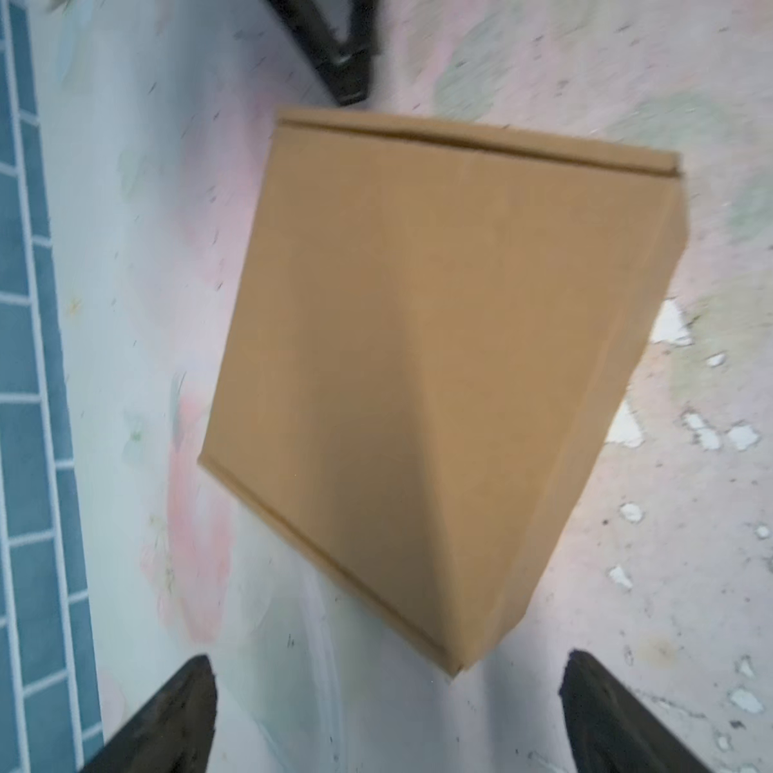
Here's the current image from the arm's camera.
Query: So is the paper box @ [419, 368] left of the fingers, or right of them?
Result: Easy: right.
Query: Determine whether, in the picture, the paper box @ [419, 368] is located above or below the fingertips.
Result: In the picture, the paper box @ [419, 368] is above the fingertips.
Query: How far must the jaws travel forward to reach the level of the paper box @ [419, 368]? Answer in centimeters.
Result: I'd say 7.5 centimetres.
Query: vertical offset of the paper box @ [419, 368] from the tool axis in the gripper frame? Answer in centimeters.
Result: Shift 3.8 centimetres up to line up.
